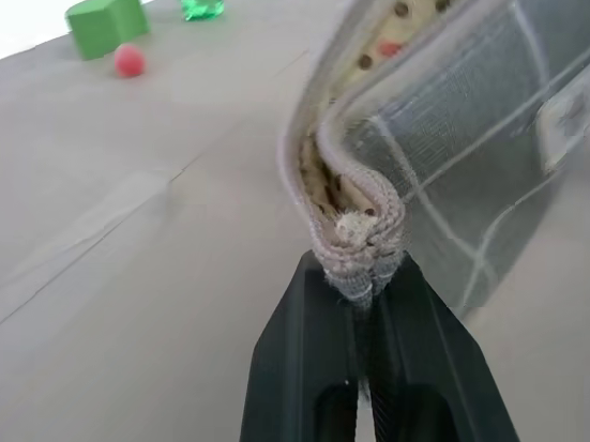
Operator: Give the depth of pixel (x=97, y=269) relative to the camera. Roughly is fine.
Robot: Along the camera's viewing axis, pixel (x=97, y=269) is 24 centimeters out.
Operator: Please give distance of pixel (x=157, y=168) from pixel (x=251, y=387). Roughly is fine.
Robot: Pixel (x=251, y=387) lies at a distance from pixel (x=157, y=168) of about 28 centimeters.
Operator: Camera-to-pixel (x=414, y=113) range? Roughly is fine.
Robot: The z-distance from the camera to pixel (x=414, y=113) is 9 centimeters.
